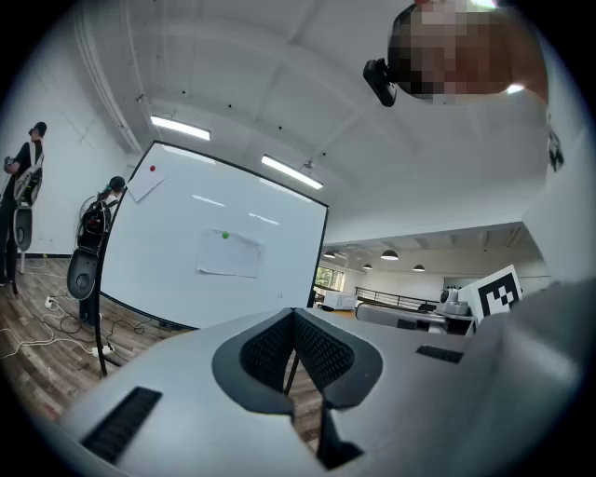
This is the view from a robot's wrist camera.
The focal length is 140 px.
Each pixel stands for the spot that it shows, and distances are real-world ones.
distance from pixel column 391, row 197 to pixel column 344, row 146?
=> 1.62 m
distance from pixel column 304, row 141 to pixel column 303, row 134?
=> 0.16 m
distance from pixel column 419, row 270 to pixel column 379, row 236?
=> 3.05 m
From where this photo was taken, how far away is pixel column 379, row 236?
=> 3.10 m
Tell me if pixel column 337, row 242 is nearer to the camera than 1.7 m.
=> no
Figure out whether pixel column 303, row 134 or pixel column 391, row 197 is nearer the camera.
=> pixel column 303, row 134
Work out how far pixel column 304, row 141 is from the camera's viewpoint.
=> 2.55 m
